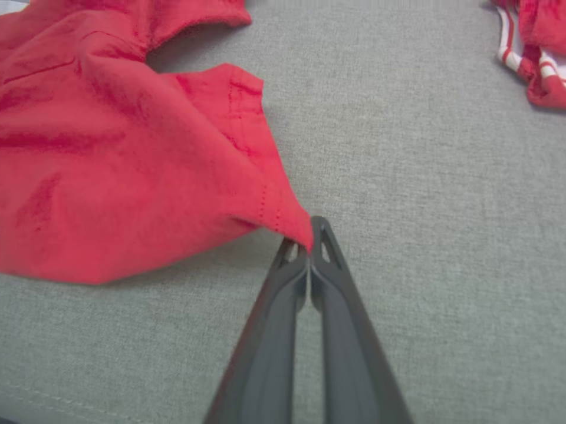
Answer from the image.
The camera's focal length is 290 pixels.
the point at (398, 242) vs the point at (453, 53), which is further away point at (453, 53)
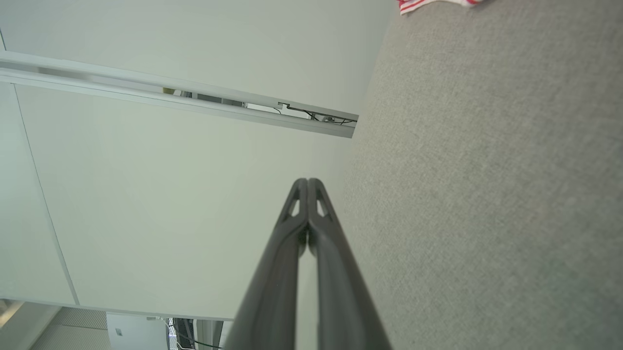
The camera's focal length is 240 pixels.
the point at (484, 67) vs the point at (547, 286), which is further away point at (484, 67)
